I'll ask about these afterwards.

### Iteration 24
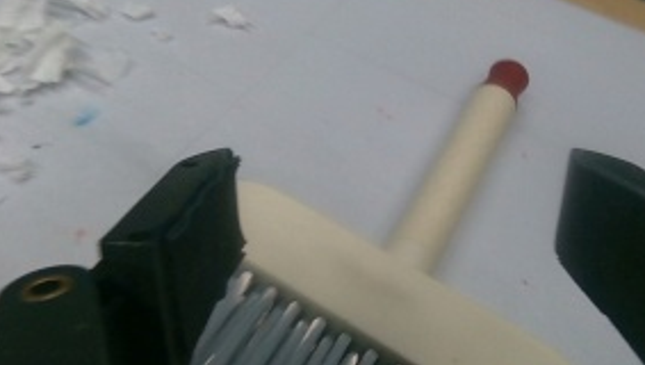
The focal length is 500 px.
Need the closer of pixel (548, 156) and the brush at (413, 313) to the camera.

the brush at (413, 313)

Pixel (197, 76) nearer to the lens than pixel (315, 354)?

no


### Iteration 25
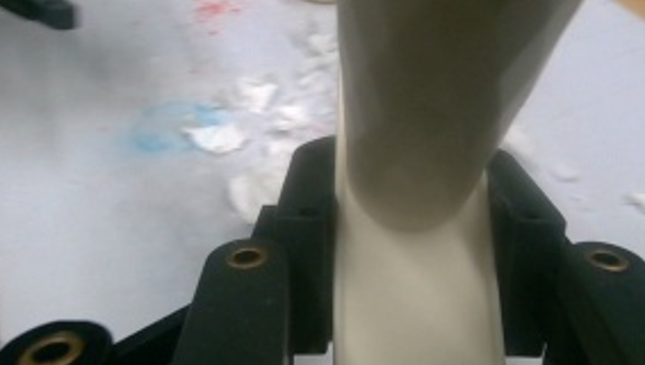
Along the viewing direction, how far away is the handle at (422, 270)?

82 mm


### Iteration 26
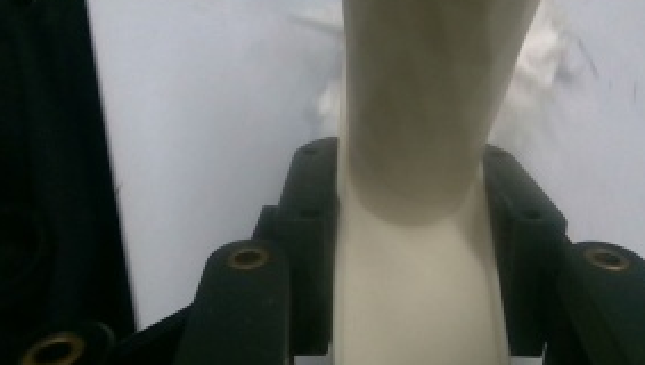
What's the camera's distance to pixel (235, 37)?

212 mm

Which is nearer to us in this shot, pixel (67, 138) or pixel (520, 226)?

pixel (520, 226)

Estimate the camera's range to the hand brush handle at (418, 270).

83 mm


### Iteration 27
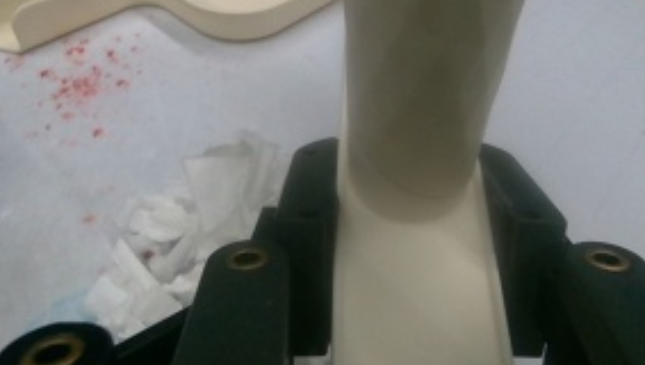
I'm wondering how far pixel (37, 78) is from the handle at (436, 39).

230 mm

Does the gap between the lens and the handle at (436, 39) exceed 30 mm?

yes

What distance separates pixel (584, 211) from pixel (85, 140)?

213 mm

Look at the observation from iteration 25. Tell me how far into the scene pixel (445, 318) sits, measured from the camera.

77 mm

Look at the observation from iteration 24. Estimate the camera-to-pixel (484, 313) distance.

164 mm

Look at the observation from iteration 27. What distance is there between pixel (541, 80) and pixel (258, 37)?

153 mm

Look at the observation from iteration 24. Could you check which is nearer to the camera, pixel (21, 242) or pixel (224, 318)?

pixel (224, 318)

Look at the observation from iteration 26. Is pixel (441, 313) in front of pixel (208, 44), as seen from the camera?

yes

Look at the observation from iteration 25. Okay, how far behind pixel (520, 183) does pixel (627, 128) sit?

227 mm

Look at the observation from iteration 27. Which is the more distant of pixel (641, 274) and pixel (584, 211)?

pixel (584, 211)

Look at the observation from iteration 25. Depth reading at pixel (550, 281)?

77 mm

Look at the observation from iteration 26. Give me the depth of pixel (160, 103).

195 mm

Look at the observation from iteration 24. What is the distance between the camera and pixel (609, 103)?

277 mm

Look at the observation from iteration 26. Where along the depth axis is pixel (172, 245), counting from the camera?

171 mm

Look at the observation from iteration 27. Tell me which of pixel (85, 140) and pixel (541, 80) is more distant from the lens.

pixel (541, 80)

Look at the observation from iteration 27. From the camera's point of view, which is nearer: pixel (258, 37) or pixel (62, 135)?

pixel (62, 135)

